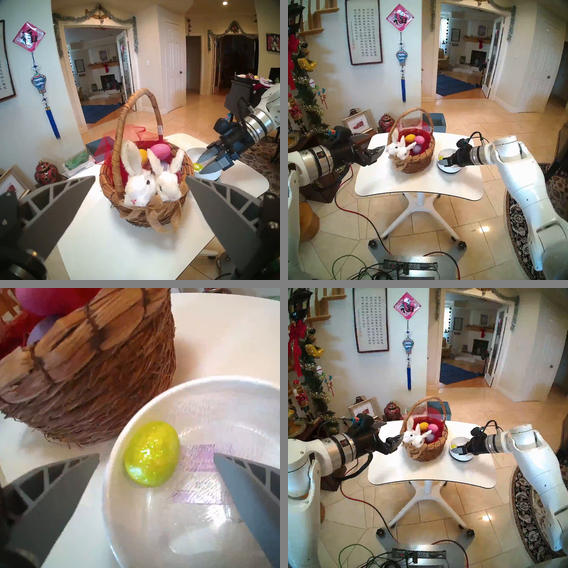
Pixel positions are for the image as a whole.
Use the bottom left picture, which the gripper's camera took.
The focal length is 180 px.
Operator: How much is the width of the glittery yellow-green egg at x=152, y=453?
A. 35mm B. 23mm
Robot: A
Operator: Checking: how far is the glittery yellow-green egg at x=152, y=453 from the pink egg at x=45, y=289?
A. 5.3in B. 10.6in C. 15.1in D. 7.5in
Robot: A
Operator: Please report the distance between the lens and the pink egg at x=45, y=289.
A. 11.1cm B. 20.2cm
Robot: A
